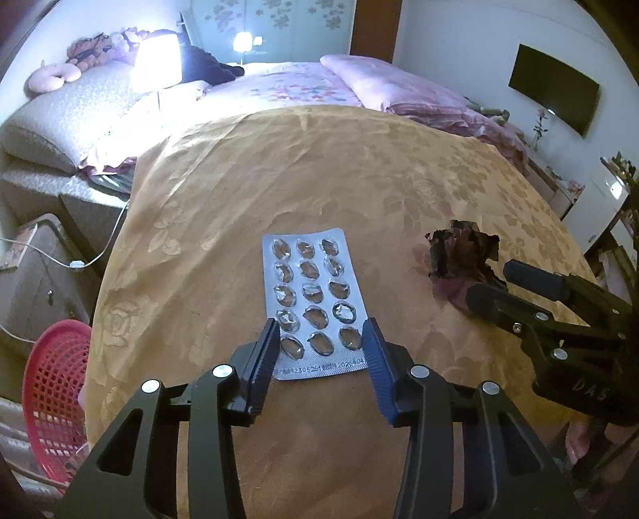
width across the blister pack at <314, 296>: 5.7 cm
the blister pack at <314, 296> z-depth: 14.3 cm
